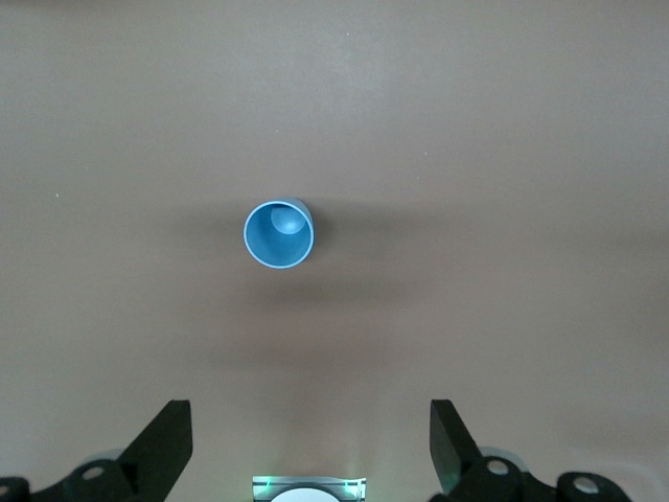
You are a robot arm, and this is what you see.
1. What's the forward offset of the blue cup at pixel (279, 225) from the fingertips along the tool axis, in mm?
399
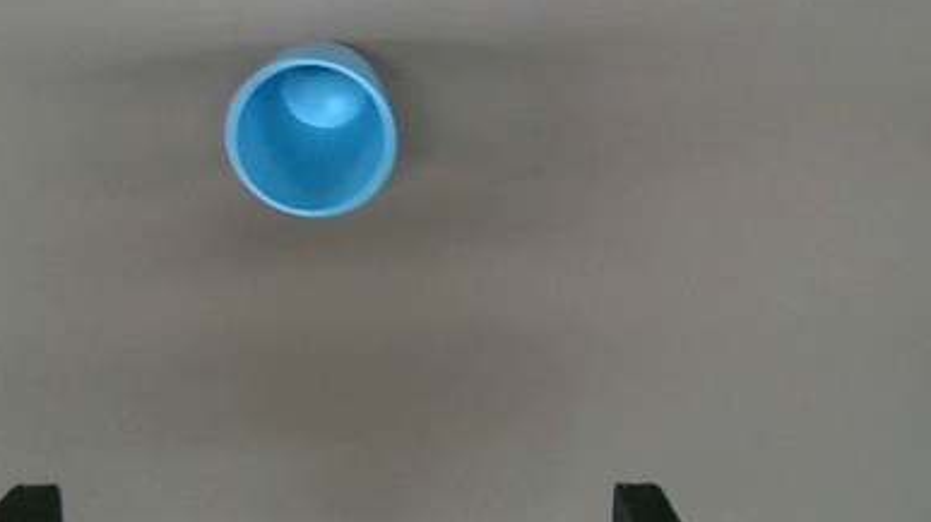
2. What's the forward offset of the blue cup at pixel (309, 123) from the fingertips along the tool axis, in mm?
385
